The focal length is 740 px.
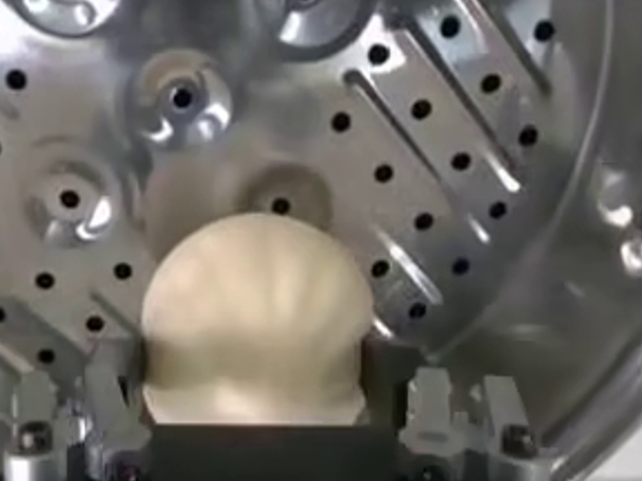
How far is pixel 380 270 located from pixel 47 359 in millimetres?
128

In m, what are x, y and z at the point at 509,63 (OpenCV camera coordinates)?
(0.061, -0.059, 0.250)

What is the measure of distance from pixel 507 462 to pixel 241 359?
3.48 inches

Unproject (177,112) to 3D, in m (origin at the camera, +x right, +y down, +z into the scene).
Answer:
(-0.047, -0.042, 0.235)

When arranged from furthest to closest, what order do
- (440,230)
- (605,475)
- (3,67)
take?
(605,475), (440,230), (3,67)

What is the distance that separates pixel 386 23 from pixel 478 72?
0.036m

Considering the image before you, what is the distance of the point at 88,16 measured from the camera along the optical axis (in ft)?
0.706

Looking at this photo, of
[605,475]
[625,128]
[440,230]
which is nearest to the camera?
[625,128]

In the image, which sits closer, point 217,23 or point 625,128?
point 217,23

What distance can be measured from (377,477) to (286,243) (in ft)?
0.294

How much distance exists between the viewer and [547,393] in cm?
24.6

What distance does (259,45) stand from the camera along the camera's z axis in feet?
0.757

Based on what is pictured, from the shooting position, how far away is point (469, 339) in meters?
0.285

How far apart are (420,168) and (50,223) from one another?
129 mm

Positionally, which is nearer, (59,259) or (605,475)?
(59,259)

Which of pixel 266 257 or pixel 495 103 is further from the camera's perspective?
pixel 495 103

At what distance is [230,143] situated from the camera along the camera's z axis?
24.3 centimetres

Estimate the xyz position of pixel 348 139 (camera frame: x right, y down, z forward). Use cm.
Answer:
(0.9, -3.4, 25.1)

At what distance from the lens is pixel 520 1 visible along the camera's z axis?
0.242m

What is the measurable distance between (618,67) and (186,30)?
139 mm

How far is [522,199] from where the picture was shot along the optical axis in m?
0.269

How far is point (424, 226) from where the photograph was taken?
0.273 meters

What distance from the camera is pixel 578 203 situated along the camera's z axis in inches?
10.35
